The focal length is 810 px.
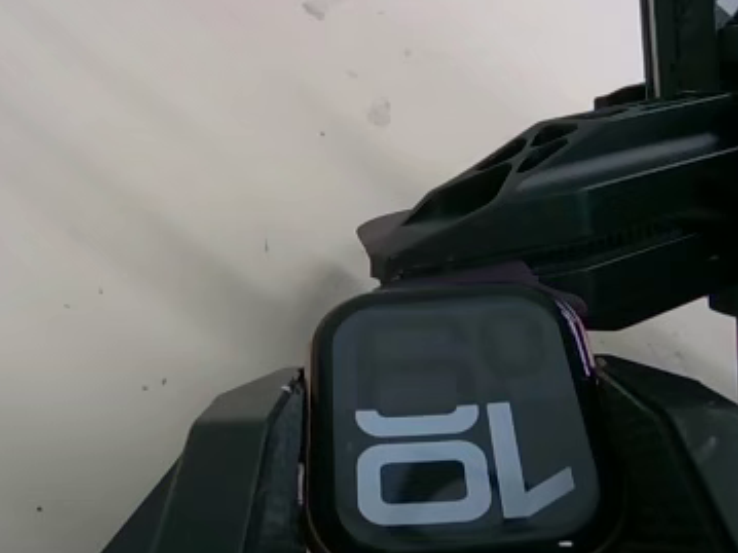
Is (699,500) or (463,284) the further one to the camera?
(463,284)

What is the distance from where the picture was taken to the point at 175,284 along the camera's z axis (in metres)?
0.210

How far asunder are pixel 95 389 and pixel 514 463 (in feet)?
0.389

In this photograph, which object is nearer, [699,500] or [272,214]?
[699,500]

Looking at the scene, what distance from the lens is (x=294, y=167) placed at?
0.264 meters

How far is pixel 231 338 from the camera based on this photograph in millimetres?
208

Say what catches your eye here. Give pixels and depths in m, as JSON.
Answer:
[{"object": "watch", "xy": [449, 463], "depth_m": 0.087}]

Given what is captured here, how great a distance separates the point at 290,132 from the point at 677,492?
222 millimetres

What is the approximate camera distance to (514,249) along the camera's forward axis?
11.4 cm

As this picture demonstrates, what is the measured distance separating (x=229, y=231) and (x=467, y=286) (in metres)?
0.136

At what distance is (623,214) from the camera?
120mm

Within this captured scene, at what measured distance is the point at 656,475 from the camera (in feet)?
0.244

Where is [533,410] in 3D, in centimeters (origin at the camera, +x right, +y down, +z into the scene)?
(1.8, 1.5, 9.0)

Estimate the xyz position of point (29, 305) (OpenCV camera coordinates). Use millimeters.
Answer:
(-76, 7, 184)

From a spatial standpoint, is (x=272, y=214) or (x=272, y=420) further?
(x=272, y=214)

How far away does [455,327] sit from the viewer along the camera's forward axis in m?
0.100

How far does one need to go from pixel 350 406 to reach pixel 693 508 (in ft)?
0.133

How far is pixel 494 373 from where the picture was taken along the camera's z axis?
0.310 feet
